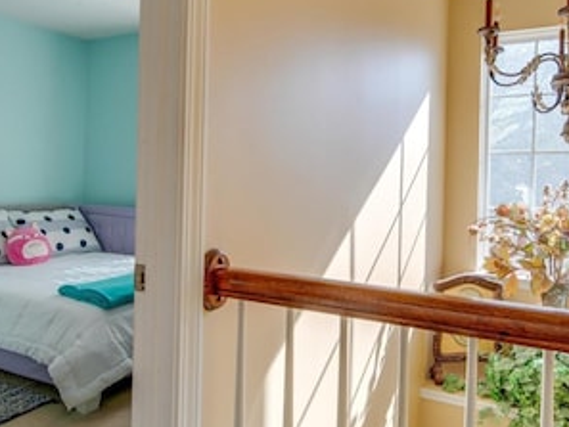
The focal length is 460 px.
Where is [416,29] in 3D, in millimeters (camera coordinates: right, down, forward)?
(727, -1001, 2388)

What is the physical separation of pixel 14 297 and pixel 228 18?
2444 millimetres

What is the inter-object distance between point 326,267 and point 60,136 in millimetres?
4076

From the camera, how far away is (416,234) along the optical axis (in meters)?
2.54

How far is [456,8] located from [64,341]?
3.10 m

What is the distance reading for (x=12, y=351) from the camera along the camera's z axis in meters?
2.73

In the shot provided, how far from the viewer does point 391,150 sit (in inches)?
81.7

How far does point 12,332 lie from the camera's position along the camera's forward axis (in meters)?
2.75

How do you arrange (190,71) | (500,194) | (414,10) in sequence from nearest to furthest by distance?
(190,71), (414,10), (500,194)

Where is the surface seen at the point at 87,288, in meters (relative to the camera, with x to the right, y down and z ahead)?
(-1.07, 0.40, 2.71)

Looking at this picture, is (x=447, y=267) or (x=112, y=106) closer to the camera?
(x=447, y=267)

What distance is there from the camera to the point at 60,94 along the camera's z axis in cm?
471

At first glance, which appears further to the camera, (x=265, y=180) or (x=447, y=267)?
(x=447, y=267)

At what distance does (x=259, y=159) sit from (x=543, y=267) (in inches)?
64.0

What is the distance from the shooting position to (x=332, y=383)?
162 cm

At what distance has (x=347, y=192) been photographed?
1676mm

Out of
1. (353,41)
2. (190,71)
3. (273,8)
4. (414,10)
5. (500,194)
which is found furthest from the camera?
(500,194)

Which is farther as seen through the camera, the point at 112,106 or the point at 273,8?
the point at 112,106

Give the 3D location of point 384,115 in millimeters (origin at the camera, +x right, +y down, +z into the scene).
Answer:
(449, -435, 1972)

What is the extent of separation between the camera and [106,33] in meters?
4.67

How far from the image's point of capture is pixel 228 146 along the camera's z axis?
3.55 ft

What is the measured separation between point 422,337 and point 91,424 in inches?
68.4

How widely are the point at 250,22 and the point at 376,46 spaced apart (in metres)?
0.91
